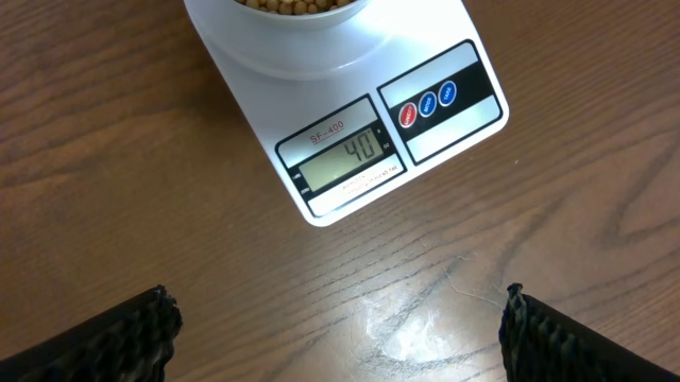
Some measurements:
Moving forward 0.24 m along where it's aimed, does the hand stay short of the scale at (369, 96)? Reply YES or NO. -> NO
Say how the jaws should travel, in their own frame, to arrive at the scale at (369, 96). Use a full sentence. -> In the end effector's own frame, reaching the scale at (369, 96) takes a move of 0.017 m right, 0.031 m up and 0.148 m forward.
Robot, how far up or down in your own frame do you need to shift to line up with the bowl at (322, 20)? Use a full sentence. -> Seen from the wrist camera, the bowl at (322, 20) sits off the gripper axis vertically, at 0.073 m up.
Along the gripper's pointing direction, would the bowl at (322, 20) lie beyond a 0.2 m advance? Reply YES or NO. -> NO
